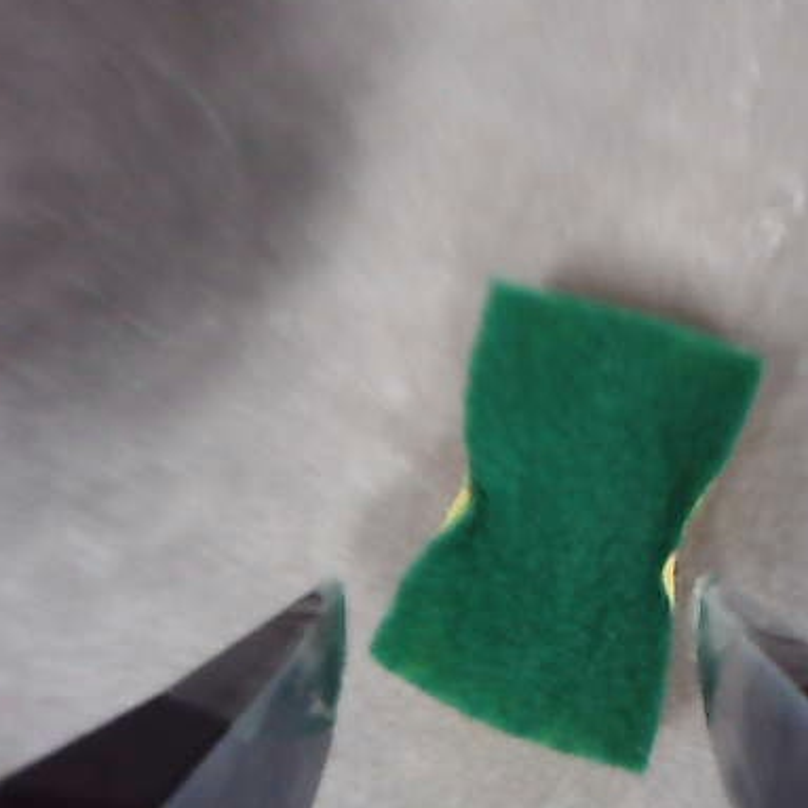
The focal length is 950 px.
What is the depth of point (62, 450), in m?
0.27
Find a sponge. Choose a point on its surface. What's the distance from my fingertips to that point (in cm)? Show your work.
Where the fingertips would meet: at (522, 606), depth ≈ 13.4 cm
Sponge: at (606, 410), depth ≈ 22.1 cm
Forward = object depth − fingertip depth = 22.1 − 13.4 = 8.7 cm
Right of the fingertips ≈ 2.0 cm
Down from the fingertips ≈ -2.9 cm
Distance = √(forward² + right² + down²) = √(8.7² + 2.0² + (-2.9)²) = 9.4 cm
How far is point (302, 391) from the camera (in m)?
0.27
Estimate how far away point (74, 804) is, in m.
0.07
